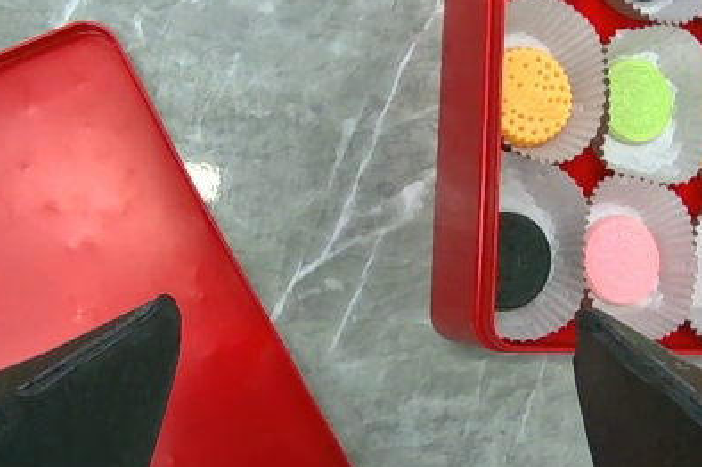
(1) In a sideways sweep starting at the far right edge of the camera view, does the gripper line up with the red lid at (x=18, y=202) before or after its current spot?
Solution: After.
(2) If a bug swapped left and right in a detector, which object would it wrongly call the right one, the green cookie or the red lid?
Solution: The red lid.
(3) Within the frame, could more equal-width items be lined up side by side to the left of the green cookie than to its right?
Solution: Yes.
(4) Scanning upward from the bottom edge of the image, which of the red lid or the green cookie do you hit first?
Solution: The red lid.
